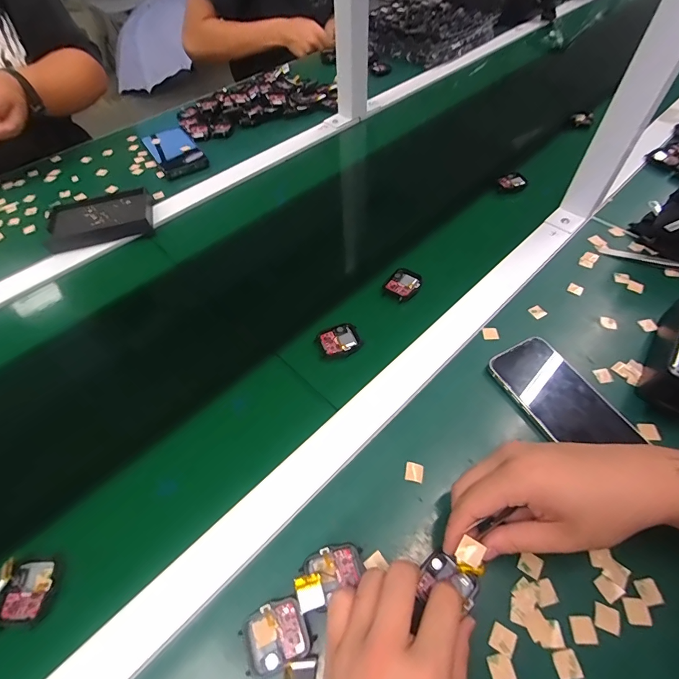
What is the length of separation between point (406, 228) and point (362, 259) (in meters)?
0.145

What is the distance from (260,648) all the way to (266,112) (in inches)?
31.82

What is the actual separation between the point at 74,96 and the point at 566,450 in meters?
1.008

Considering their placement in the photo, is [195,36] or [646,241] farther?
[195,36]

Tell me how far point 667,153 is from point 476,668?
2.493 feet

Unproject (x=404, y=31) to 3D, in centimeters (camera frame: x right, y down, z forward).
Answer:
(15.7, -74.6, 91.5)

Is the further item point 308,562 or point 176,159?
point 176,159

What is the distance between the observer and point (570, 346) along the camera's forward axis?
40.6cm

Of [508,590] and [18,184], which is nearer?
[508,590]

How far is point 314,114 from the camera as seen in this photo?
0.740 m

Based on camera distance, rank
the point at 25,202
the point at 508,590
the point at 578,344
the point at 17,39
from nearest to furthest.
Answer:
the point at 508,590 < the point at 578,344 < the point at 25,202 < the point at 17,39

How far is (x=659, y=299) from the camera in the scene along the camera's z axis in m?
0.438

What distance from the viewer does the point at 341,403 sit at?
1.239 ft

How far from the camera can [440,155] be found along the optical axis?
2.661 feet

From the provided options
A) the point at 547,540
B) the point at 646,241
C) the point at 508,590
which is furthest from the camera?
the point at 646,241

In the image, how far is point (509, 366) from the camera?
0.379 meters

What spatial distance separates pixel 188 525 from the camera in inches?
13.86

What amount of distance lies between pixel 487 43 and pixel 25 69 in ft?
3.294

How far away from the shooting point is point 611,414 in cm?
35.1

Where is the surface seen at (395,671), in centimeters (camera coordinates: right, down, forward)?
(3.0, 17.8, 20.3)

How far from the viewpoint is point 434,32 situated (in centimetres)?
84.7

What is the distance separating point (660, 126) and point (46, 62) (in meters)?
1.137

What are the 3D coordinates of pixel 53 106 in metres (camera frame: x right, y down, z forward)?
(-0.551, -0.448, 0.728)
